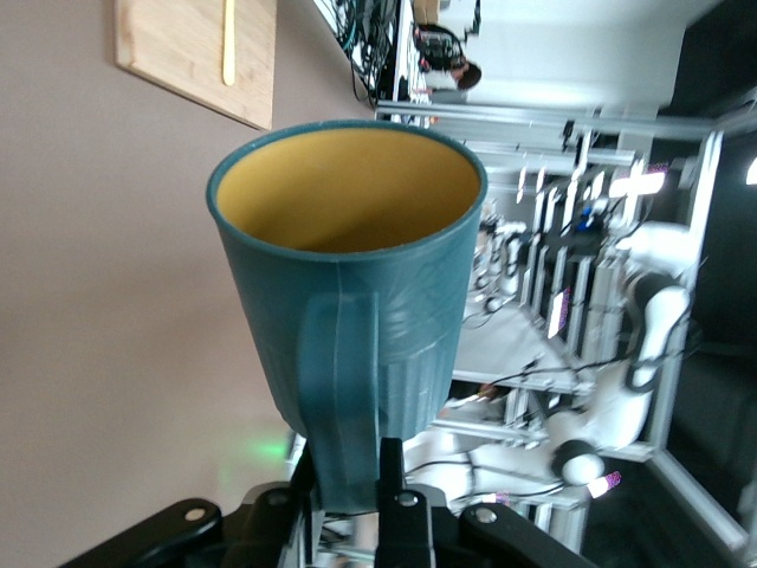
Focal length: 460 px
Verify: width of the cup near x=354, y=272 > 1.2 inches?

yes

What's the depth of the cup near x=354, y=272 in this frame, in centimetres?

About 10.8 centimetres.

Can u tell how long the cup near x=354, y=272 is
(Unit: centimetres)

11.1 centimetres, roughly.

